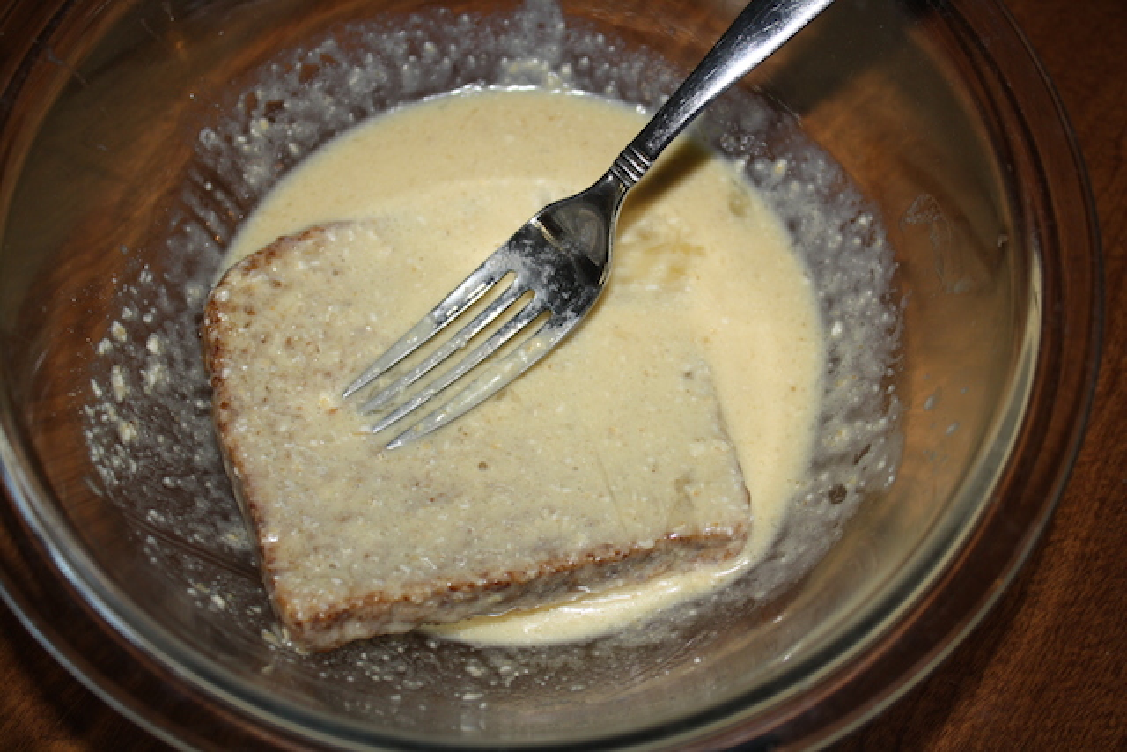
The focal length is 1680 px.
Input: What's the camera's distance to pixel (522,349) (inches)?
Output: It's roughly 13.5 inches from the lens.
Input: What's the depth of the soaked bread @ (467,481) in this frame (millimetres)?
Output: It's 330 millimetres away.
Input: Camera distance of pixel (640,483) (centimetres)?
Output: 33.4 centimetres, roughly.
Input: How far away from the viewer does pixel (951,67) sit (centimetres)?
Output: I'd say 33.6 centimetres.
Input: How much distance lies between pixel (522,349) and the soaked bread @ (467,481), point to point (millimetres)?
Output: Estimated: 31 millimetres.
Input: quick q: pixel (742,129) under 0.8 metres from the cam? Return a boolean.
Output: True
